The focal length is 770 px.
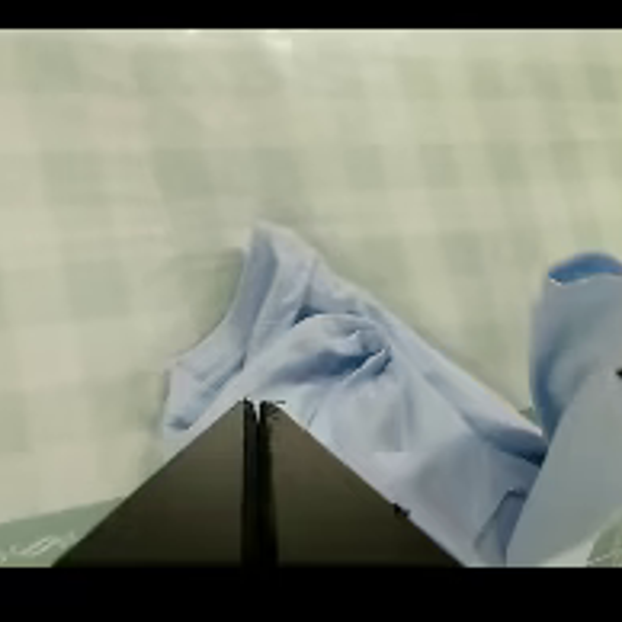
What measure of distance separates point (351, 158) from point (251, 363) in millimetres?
185

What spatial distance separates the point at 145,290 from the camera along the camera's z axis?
19.62 inches

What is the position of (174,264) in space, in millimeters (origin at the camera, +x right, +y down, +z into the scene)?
(-91, -31, 511)

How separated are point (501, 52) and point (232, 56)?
0.27m

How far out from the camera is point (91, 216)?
488 mm

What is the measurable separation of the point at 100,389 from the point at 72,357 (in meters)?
0.03

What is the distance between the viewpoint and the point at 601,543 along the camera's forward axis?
650 millimetres

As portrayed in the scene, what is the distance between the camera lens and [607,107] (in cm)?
75.2

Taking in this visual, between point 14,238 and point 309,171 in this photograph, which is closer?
point 14,238

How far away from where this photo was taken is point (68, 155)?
0.49 m

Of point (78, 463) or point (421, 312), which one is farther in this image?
point (421, 312)

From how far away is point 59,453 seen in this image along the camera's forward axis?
1.492ft

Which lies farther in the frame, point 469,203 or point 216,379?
point 469,203

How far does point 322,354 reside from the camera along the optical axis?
0.53m

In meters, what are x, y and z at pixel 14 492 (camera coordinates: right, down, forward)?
(-0.172, 0.106, 0.439)

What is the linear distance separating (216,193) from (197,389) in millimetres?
137

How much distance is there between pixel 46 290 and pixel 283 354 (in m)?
0.16

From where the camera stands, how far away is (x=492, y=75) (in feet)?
2.24

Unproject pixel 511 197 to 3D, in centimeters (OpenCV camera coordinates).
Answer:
(17.2, -9.8, 67.3)

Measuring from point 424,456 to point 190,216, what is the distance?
0.23 m

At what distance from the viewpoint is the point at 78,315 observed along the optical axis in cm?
47.4
